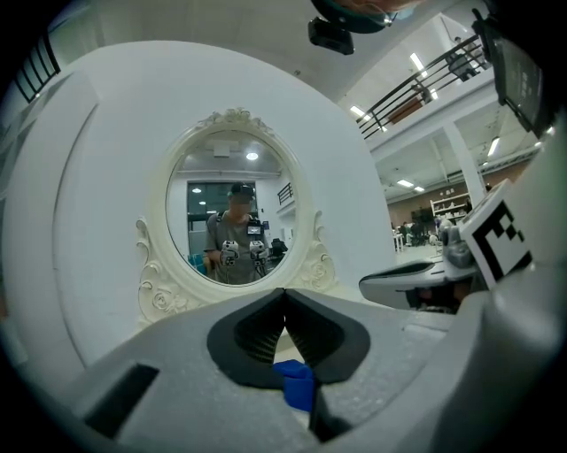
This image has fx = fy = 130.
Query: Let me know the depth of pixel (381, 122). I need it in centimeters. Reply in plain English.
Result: Measured from the camera, pixel (381, 122) is 214.3 cm away.
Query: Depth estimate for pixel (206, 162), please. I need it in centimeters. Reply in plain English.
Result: As far as I can tell, pixel (206, 162) is 40.8 cm from the camera.
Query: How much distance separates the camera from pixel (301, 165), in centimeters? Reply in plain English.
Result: The range from the camera to pixel (301, 165) is 52.1 cm.
